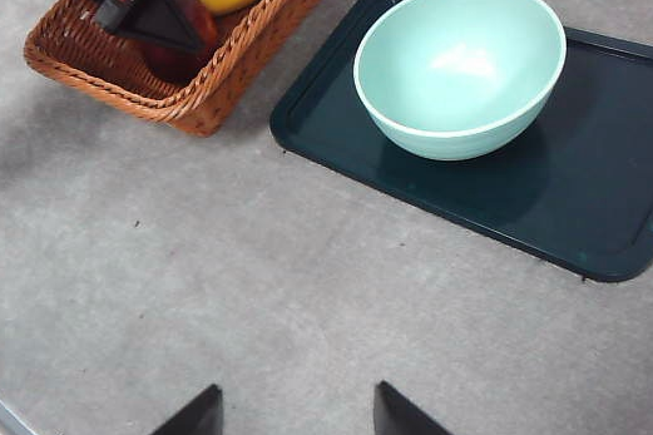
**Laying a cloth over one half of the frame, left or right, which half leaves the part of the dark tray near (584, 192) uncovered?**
left

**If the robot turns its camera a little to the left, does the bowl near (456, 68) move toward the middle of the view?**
no

